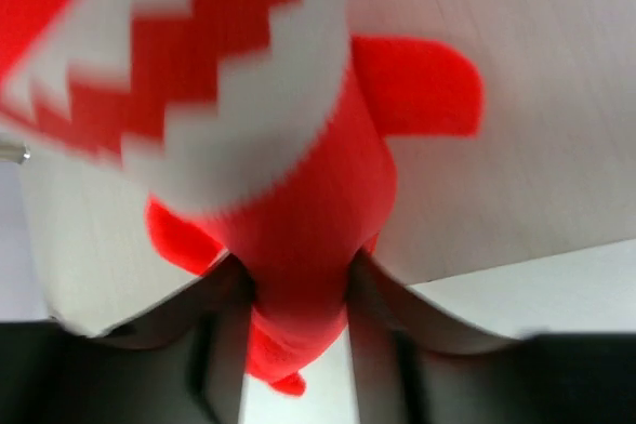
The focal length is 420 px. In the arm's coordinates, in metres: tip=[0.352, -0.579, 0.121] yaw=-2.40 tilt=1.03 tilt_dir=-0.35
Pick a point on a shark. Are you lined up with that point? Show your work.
Shark: pixel (301, 208)
Spot straight below the gripper: (343, 244)
Gap right in the picture ≈ 0.024 m, after correcting for the viewing angle (in raw pixels, the point is left of the landing spot)
Gap up in the picture ≈ 0.017 m
Picture right, in the arm's axes = (cos(yaw), sin(yaw)) = (cos(-2.40), sin(-2.40)) = (-0.737, -0.675)
Picture up, in the arm's axes = (-sin(yaw), cos(yaw)) = (0.675, -0.737)
Move = gap right · picture right + gap up · picture up = 0.024 · (-0.737, -0.675) + 0.017 · (0.675, -0.737) = (-0.006, -0.029) m
Target = tip + move = (0.352, -0.579) + (-0.006, -0.029) = (0.346, -0.608) m
Length of the move = √((-0.006)² + (-0.029)²) = 0.030 m
Lined up (within 0.02 m)? 0.030 ≥ 0.02, so no
